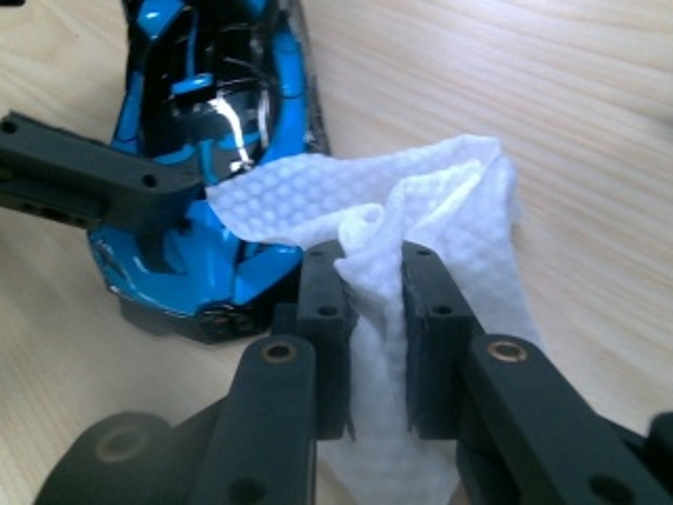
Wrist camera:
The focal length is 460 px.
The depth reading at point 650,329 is 103 mm.
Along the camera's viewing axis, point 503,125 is 143 mm out.
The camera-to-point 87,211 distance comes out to 96 mm.
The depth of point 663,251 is 112 mm.
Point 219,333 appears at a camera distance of 114 mm.
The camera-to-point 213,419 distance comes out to 61 mm.
